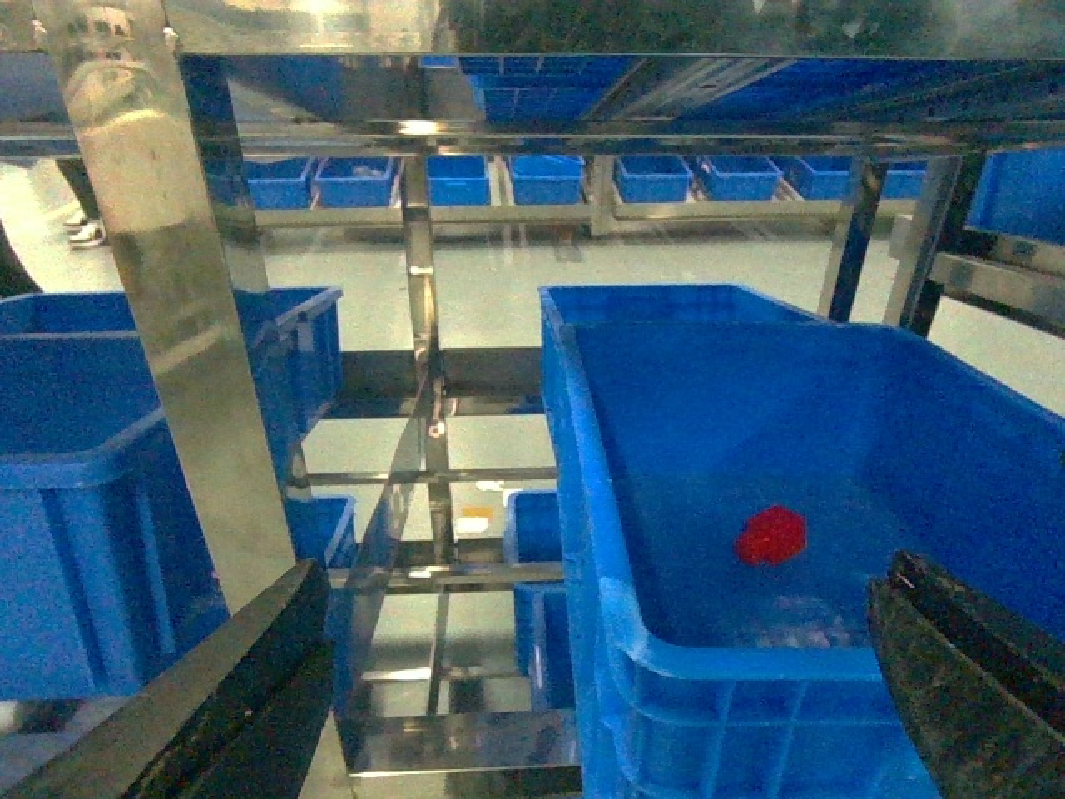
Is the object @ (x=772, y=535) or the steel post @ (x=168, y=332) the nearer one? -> The steel post.
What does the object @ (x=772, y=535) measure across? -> 0.056 metres.
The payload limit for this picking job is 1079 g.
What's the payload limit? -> 1079 g
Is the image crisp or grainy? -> Grainy and a bit soft
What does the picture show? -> Two dark gripper fingers reach toward a metal rack holding blue plastic bins, one with a small red object inside, with more blue bins in the background.
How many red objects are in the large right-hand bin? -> Just one
